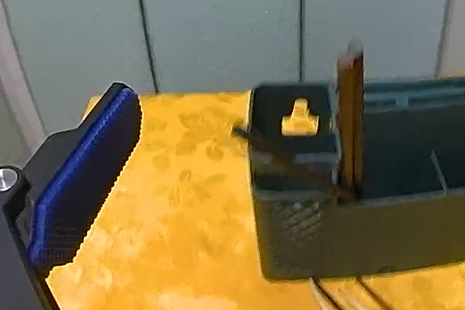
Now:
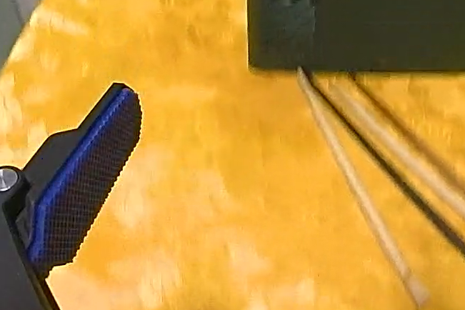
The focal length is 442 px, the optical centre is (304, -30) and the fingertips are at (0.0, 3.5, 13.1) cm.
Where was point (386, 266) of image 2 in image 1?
out of view
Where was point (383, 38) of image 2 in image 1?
[387, 252]
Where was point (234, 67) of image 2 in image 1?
[248, 278]
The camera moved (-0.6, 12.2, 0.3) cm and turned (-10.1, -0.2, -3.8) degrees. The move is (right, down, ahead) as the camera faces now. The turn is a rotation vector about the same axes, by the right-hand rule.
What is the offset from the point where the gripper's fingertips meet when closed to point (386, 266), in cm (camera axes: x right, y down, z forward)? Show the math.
In image 1: out of view, so can't triangulate
Estimated depth ≈ 20.7 cm
Right of the camera ≈ 4.7 cm
Down from the camera ≈ 16.8 cm
From the fingertips = (right, down, depth) - fingertips = (4.7, 16.8, 20.7) - (0.0, 3.5, 13.1) = (4.7, 13.3, 7.6) cm
Between the fingers? no
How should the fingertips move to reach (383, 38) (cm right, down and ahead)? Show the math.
In image 1: (387, 252)
Lens distortion: too large to triangulate
Estimated depth ≈ 32.3 cm
Right of the camera = (x - centre x) × depth / focal length = (383 - 304) × 32.3 / 442 = 5.8 cm
Down from the camera = (y - centre y) × depth / focal length = (38 - (-30)) × 32.3 / 442 = 5.0 cm
From the fingertips = (right, down, depth) - fingertips = (5.8, 5.0, 32.3) - (0.0, 3.5, 13.1) = (5.8, 1.5, 19.2) cm
Between the fingers? no
